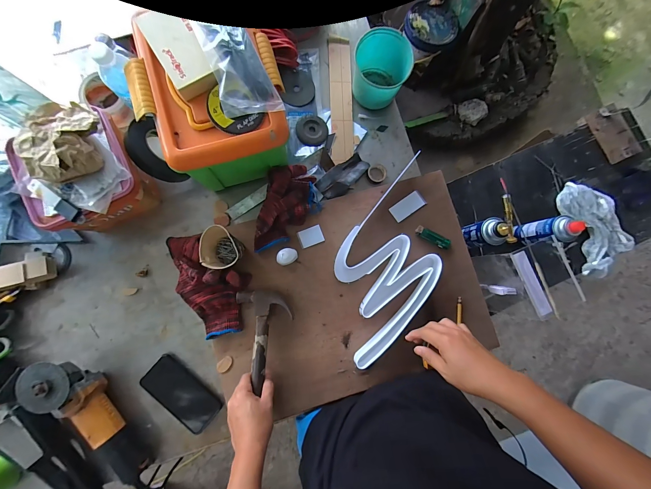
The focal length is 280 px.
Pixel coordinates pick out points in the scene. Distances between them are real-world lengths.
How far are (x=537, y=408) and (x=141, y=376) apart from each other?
691 millimetres

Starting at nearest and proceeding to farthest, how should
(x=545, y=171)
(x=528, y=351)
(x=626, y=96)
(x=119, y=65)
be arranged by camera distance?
1. (x=119, y=65)
2. (x=545, y=171)
3. (x=528, y=351)
4. (x=626, y=96)

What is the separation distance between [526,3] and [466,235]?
1083 mm

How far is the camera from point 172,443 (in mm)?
569

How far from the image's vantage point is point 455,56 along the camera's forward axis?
1.23 meters

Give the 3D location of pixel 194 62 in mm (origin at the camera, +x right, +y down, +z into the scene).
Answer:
(-205, -283, 431)

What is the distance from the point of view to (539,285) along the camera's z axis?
23.49 inches

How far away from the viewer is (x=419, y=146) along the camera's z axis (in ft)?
4.46

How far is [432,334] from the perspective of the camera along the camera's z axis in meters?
0.45

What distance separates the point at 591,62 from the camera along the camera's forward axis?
66.23 inches

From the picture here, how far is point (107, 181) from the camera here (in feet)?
1.63

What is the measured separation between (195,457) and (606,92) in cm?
305.0

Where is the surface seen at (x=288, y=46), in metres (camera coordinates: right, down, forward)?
(-0.085, -0.454, 0.635)

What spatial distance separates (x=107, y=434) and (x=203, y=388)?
173 mm

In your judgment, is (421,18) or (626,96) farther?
(626,96)

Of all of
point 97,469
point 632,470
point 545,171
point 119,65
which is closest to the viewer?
point 632,470

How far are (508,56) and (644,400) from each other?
1.61 m

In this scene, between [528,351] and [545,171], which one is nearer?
[545,171]

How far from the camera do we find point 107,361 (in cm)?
58.3

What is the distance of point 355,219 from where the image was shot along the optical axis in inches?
24.77

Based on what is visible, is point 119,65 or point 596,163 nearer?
point 119,65

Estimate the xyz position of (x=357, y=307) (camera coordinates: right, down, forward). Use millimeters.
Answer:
(70, 136, 603)

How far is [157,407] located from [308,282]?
16.06 inches
